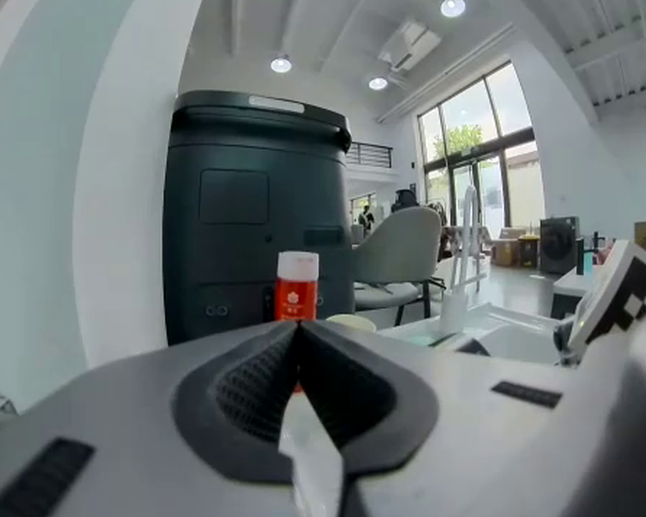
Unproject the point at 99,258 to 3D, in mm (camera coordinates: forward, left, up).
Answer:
(157, 223, -12)

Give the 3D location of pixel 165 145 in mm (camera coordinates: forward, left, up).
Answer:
(301, 286, 198)

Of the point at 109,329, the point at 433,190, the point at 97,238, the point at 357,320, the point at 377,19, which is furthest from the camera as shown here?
the point at 433,190

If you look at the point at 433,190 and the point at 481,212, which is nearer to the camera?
the point at 481,212

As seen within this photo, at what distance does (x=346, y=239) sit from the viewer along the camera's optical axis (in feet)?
1.93

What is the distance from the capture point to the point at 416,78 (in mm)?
4206

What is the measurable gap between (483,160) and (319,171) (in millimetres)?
5664

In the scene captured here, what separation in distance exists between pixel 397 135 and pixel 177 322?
23.634 feet

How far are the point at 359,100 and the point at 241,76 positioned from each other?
3438mm

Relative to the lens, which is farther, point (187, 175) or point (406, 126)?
point (406, 126)

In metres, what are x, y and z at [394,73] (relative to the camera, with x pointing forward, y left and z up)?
(4.385, -2.061, 4.713)

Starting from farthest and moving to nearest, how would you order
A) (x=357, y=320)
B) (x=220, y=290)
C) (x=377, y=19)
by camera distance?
(x=377, y=19) > (x=220, y=290) > (x=357, y=320)

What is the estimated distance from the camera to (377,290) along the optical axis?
38.58 inches

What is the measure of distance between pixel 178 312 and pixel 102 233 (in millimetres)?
299

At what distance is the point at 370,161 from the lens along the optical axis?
6037 mm

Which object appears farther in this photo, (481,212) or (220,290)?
(481,212)

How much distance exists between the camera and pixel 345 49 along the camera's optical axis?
3784mm

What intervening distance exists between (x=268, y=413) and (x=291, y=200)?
443 millimetres

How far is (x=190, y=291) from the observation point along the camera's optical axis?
41.6 cm

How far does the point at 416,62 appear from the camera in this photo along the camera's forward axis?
3927 millimetres

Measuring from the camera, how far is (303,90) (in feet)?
15.40

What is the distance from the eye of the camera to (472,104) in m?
3.94

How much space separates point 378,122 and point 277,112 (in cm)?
676.6
